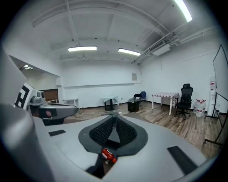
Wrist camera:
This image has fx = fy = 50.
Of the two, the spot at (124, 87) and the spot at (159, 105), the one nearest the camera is the spot at (159, 105).
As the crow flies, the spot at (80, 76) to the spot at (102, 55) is 206 cm.
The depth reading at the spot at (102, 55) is 316 cm.
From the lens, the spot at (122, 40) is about 225 cm away.
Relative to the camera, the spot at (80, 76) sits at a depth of 326 cm.
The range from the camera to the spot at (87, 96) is 342 cm.
